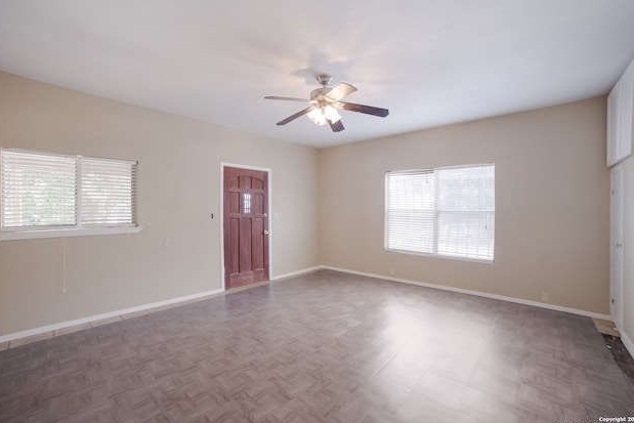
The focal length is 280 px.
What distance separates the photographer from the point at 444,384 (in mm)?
2241

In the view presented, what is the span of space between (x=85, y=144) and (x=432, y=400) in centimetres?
449

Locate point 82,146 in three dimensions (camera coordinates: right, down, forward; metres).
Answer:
(-2.85, -0.78, 3.34)

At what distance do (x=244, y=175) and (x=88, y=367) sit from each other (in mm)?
3384

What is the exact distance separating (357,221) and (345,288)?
61.4 inches

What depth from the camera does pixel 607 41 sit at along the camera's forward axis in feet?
7.61

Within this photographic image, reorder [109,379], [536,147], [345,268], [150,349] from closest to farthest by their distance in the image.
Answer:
[109,379] < [150,349] < [536,147] < [345,268]

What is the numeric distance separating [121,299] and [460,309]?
456 centimetres

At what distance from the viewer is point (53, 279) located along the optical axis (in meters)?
3.15

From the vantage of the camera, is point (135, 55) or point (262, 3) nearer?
point (262, 3)

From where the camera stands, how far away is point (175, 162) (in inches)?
163

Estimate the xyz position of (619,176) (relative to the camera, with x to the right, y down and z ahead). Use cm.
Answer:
(346, -40, 321)

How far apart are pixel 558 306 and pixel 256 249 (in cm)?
470

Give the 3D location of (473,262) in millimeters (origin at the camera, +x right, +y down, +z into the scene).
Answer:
(2515, 823, 4484)

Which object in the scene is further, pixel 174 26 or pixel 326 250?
pixel 326 250

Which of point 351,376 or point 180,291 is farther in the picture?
point 180,291

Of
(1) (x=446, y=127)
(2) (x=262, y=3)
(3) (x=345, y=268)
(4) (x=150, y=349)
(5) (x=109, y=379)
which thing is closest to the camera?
(2) (x=262, y=3)

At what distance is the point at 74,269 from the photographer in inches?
129

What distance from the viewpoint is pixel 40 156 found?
122 inches

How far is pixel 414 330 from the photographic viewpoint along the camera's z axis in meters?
3.23

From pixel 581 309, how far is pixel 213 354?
4.55 m

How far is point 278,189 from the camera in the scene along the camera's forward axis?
5.65 m

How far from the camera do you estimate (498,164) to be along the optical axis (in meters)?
4.23
